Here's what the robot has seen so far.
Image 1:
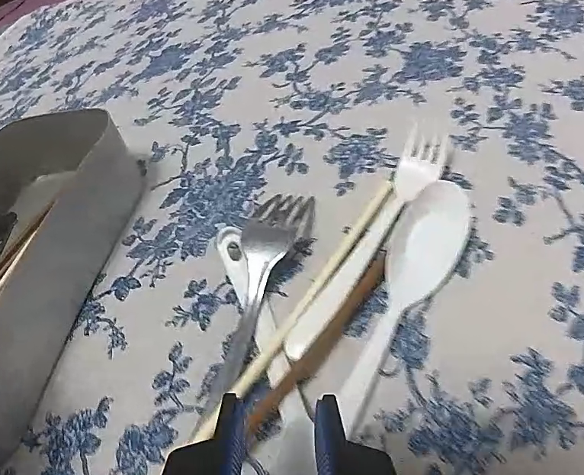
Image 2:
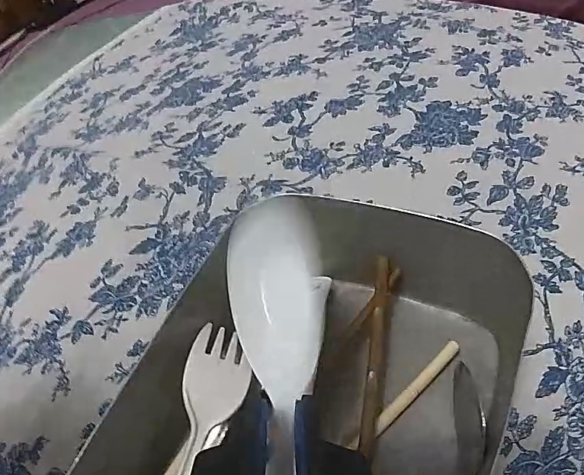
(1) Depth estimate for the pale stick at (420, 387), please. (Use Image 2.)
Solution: About 0.182 m
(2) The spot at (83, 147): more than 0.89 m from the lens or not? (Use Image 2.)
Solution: No
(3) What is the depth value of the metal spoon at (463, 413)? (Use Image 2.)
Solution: About 0.172 m
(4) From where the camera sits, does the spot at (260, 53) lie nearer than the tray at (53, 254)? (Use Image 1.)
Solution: No
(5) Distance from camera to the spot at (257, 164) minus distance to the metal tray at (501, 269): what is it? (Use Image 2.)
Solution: About 0.147 m
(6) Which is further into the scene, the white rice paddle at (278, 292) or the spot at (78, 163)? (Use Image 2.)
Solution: The spot at (78, 163)
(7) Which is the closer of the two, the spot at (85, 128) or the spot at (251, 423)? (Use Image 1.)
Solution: The spot at (251, 423)
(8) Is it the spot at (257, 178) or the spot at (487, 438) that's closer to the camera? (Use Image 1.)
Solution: The spot at (487, 438)
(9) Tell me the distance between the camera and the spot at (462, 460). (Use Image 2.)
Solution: About 0.159 m
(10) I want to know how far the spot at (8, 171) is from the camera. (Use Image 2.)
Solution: About 0.397 m
